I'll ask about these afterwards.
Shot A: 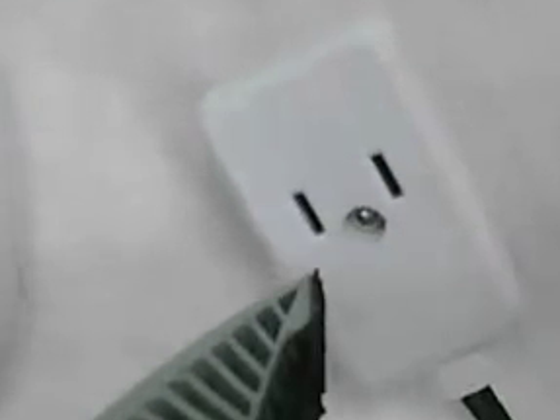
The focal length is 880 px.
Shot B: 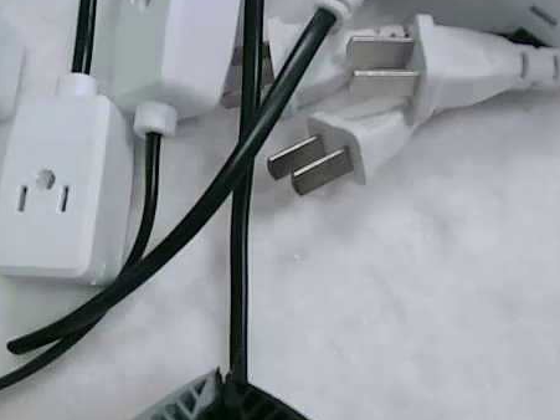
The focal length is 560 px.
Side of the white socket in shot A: right.
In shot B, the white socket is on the left.
